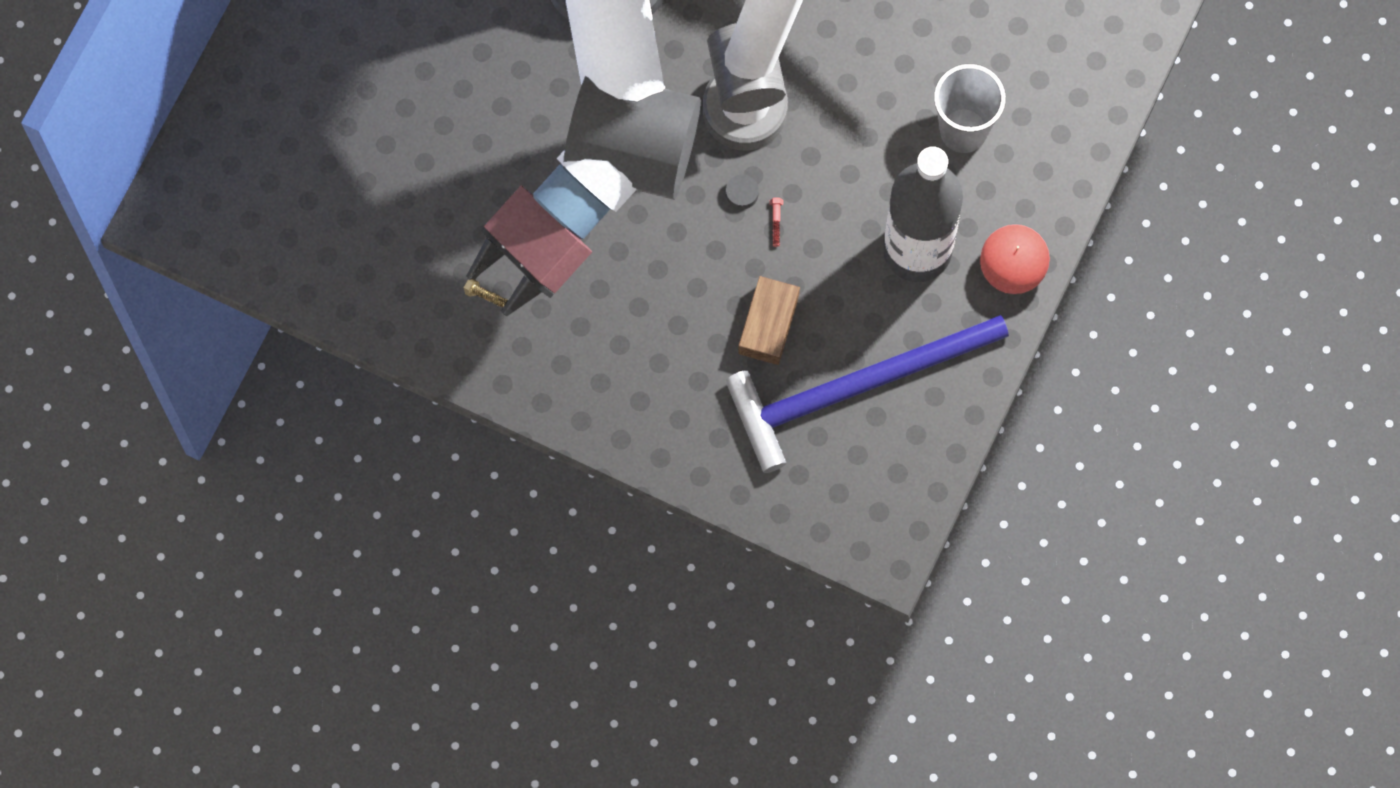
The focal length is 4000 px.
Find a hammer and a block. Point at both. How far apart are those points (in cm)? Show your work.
Hammer: pixel (846, 387), depth ≈ 433.2 cm
Block: pixel (769, 320), depth ≈ 434.3 cm
Gap in the image plane ≈ 11.0 cm
Depth gap = 434.3 - 433.2 = 1.1 cm
Total distance = √(gap in the image plane² + depth gap²) = √(11.0² + 1.1²) = 11.1 cm
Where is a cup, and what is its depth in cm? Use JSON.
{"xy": [968, 106], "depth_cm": 443.0}
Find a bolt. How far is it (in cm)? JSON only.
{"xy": [776, 220], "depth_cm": 439.8}
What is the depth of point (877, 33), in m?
4.47
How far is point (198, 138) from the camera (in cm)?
443.4
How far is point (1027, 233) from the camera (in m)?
4.34
